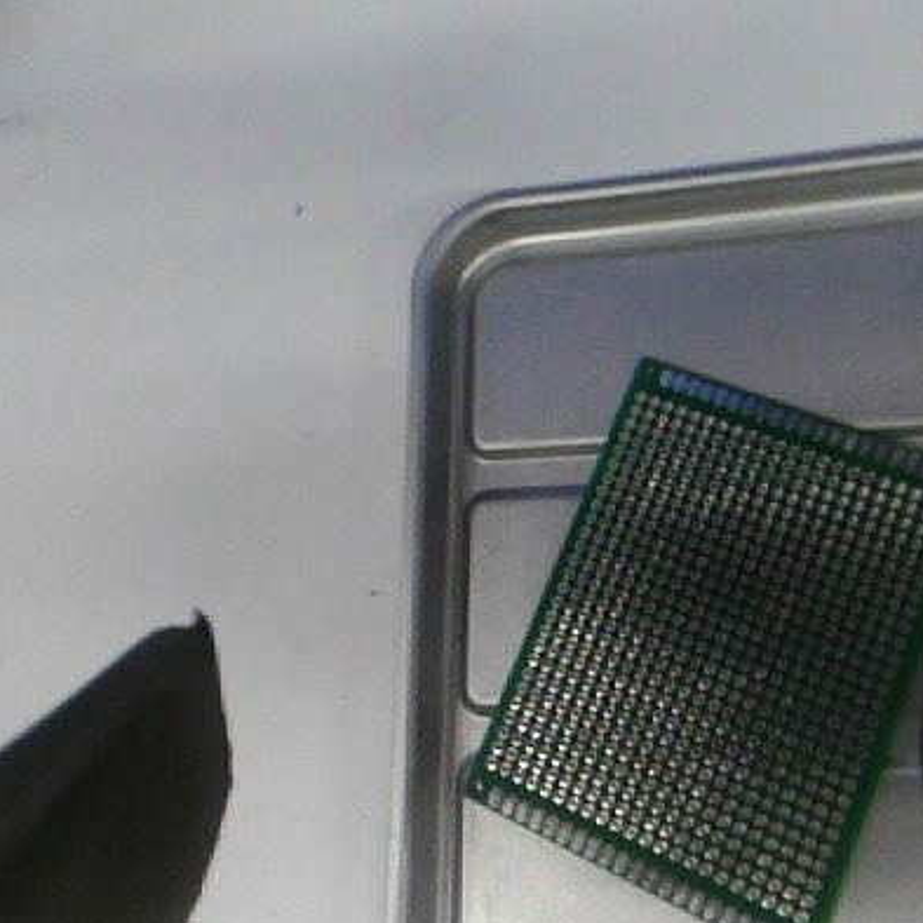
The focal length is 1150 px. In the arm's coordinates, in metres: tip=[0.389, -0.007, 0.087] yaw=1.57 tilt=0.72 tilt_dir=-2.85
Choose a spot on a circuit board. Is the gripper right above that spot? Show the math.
Circuit board: pixel (729, 656)
Spot straight below the gripper: (696, 724)
Gap right in the image ≈ 0.006 m
Gap up in the image ≈ 0.010 m
Image right, in the arm's axes = (cos(yaw), sin(yaw)) = (cos(1.57), sin(1.57)) = (0.001, 1.000)
Image up, in the arm's axes = (-sin(yaw), cos(yaw)) = (-1.000, 0.001)
Move = gap right × image right + gap up × image up = 0.006 × (0.001, 1.000) + 0.010 × (-1.000, 0.001) = (-0.010, 0.006) m
Target = tip + move = (0.389, -0.007) + (-0.010, 0.006) = (0.379, -0.001) m
Length of the move = √((-0.010)² + 0.006²) = 0.012 m
Lined up (within 0.02 m)? 0.012 < 0.02, so yes
